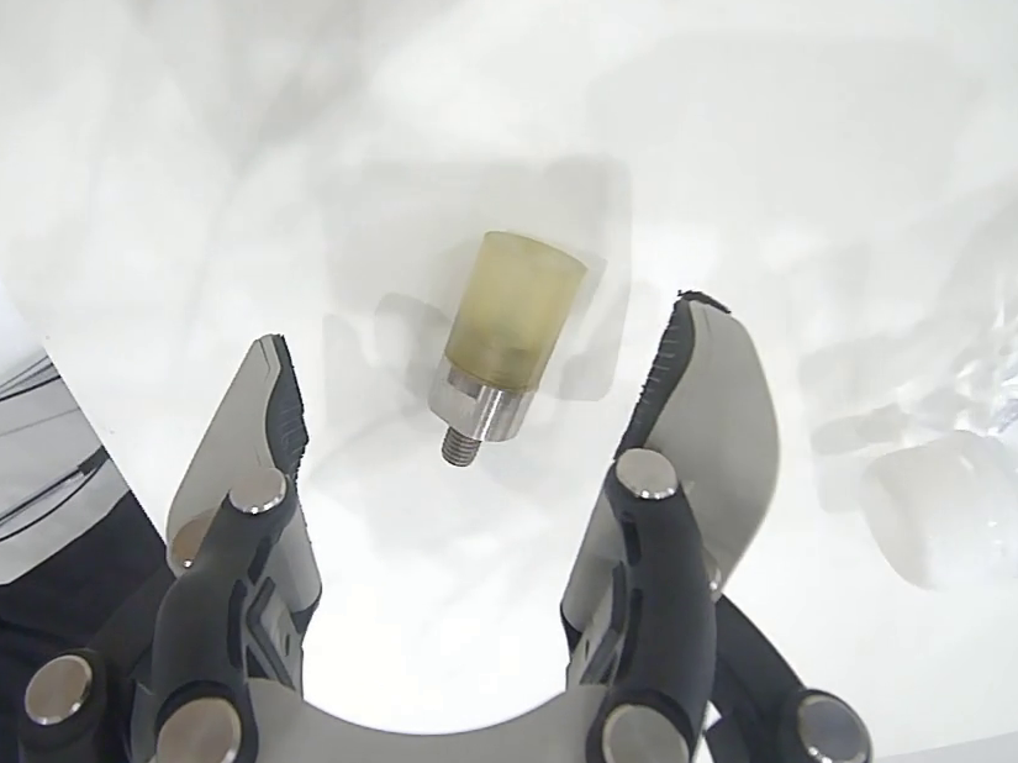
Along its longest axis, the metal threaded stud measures 6 centimetres.
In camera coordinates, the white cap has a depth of 12 centimetres.
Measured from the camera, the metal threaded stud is 14 centimetres away.
